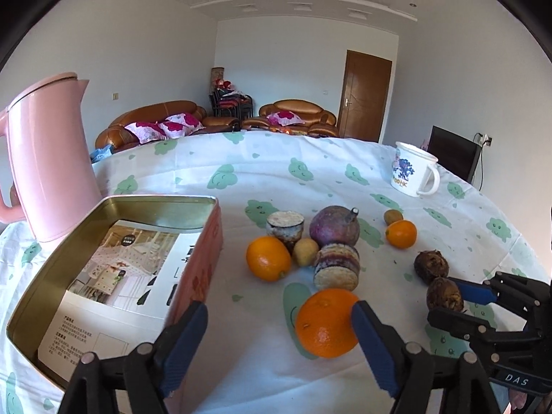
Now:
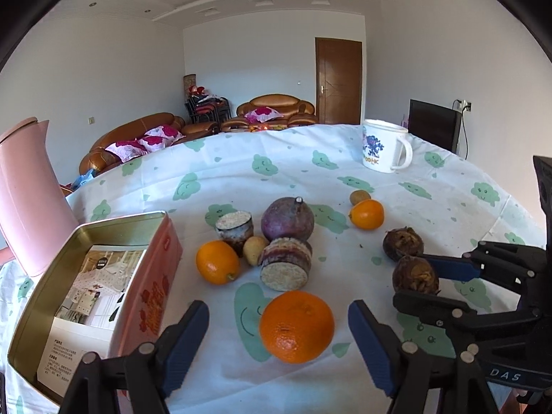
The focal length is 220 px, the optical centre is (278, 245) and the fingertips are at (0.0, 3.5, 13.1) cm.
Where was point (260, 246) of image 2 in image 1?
[313, 249]
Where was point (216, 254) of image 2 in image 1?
[272, 250]
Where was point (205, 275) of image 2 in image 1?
[255, 270]
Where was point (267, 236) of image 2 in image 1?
[317, 240]
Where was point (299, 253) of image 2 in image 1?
[353, 260]
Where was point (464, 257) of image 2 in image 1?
[484, 284]
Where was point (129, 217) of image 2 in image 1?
[169, 196]
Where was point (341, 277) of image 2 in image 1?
[379, 288]
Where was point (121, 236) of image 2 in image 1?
[154, 215]
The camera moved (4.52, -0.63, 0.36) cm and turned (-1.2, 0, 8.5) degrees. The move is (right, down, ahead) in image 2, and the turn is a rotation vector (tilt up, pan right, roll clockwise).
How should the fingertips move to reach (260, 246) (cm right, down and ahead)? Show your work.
In image 1: (313, 249)
Lens distortion: small
Without the rotation = (313, 249) rotated by (1.2, 0, -8.5) degrees = (313, 239)
Parallax in x = 313 − 260 = 53 px
Pixels from centre = 313 − 278 = 35 px
Depth = (focal length × move right − pixels from centre × move ahead) ÷ parallax = (220 × 4.52 − 35 × 0.36) ÷ 53 = (994.4 − 12.6) ÷ 53 = 981.8 ÷ 53 = 18.5 cm
Right of the camera = (x − centre x) × depth ÷ focal length = (260 − 278) × 18.5 ÷ 220 = -1.5 cm
Down from the camera = (y − centre y) × depth ÷ focal length = (246 − 245) × 18.5 ÷ 220 = 0.1 cm
From the fingertips = (right, down, depth) − fingertips = (-1.5, 0.1, 18.5) − (0.0, 3.5, 13.1) = (-1.5, -3.4, 5.4) cm
Between the fingers? no
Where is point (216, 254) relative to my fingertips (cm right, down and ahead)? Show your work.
In image 1: (272, 250)
Lens distortion: small
Without the rotation = (272, 250) rotated by (1.2, 0, -8.5) degrees = (272, 246)
Parallax in x = 272 − 216 = 56 px
Pixels from centre = 272 − 278 = -6 px
Depth = (focal length × move right − pixels from centre × move ahead) ÷ parallax = (220 × 4.52 − (-6) × 0.36) ÷ 56 = (994.4 − (-2.16)) ÷ 56 = 996.56 ÷ 56 = 17.8 cm
Right of the camera ≈ -5.2 cm
Down from the camera ≈ 0.7 cm
From the fingertips = (right, down, depth) − fingertips = (-5.2, 0.7, 17.8) − (0.0, 3.5, 13.1) = (-5.2, -2.8, 4.7) cm
Between the fingers? no
